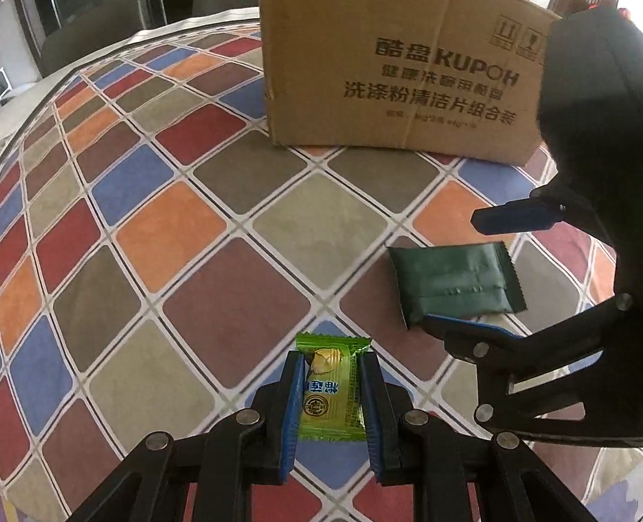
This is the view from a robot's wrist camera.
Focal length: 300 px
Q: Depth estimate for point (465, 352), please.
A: 11.7 cm
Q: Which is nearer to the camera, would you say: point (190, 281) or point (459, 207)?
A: point (190, 281)
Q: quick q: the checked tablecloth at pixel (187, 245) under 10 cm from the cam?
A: no
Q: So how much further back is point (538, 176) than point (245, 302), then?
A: 6.7 cm
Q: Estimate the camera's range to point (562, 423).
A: 6.2 cm
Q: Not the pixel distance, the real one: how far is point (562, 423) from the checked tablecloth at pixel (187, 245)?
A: 20.9 cm
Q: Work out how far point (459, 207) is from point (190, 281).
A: 18.8 cm
